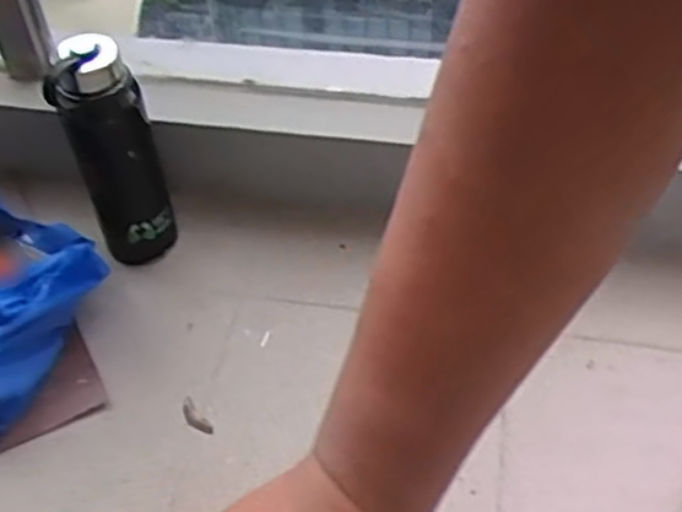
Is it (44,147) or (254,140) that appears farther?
(44,147)

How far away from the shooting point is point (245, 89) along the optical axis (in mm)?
1030

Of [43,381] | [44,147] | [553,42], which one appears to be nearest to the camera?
[553,42]

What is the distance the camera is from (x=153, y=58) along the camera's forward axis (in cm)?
104.6

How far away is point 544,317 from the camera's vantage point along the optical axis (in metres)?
0.308

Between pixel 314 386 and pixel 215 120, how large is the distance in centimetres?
33.3

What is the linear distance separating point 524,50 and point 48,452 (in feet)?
2.349

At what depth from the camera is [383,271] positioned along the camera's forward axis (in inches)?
12.61

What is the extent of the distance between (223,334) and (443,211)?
0.648 metres

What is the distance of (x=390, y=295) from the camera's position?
0.317 metres

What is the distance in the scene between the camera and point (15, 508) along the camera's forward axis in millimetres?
788

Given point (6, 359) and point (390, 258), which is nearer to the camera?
point (390, 258)

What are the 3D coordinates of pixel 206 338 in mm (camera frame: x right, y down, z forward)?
(-147, 90, 923)

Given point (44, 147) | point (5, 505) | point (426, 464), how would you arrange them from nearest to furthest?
point (426, 464), point (5, 505), point (44, 147)

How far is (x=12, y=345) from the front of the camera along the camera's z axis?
857 millimetres

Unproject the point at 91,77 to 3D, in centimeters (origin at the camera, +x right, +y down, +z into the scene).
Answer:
(-24.5, -17.5, 83.9)

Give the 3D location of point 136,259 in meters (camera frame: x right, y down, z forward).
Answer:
(-0.242, 0.004, 1.005)

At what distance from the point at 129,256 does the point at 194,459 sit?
28.4 cm

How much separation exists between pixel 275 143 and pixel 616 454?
498 mm

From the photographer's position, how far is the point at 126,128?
88.1cm

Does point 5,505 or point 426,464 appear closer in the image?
point 426,464

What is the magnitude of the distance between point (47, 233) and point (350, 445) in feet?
2.508

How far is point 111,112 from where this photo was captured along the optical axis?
33.89 inches
